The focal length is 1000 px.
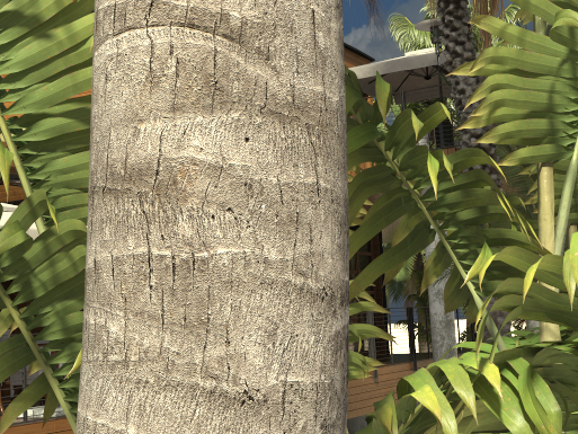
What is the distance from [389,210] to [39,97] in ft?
3.86

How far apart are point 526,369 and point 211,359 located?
1183 millimetres

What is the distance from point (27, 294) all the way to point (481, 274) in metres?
1.35

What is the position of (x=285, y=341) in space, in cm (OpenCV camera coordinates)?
(0, 17, 138)

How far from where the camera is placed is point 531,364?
2285 mm

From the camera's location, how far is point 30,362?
2997 mm

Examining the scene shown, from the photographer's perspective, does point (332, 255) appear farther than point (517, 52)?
No

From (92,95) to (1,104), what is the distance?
1534 millimetres

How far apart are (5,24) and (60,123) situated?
31 cm

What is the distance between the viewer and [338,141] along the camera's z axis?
1.50 metres

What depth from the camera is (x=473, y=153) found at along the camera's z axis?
285 cm

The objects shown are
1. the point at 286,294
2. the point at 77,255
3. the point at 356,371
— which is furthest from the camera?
the point at 356,371

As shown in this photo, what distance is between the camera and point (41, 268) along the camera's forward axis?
2.79 m

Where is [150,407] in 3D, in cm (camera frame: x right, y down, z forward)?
(-19, 26, 136)

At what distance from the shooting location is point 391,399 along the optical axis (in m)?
2.31

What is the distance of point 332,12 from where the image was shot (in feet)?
5.02

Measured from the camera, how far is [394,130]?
301 cm

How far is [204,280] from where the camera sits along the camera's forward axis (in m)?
1.36

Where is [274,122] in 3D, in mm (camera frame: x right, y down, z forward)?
(-20, -133, 1407)

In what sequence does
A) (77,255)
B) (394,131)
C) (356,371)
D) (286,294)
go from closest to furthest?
(286,294), (77,255), (394,131), (356,371)

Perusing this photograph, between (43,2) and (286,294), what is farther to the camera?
(43,2)

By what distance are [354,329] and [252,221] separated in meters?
3.66

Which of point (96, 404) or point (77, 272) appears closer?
point (96, 404)
